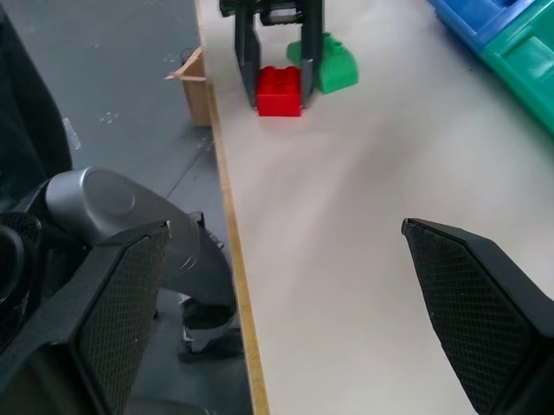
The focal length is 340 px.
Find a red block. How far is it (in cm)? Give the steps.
Location: (278, 92)
Opposite edges: (278, 69), (278, 115)
Apparent size = 115 - 69 = 46 px
Actual size ≈ 3.3 cm
Depth = focal length * actual size / apparent size = 340 * 3.3 / 46 = 24.4 cm
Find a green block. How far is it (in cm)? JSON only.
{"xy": [338, 68], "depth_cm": 24.7}
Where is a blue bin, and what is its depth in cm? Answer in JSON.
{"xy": [476, 21], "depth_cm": 23.4}
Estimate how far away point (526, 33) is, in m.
0.212
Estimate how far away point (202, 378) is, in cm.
81.4
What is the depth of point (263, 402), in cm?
13.8
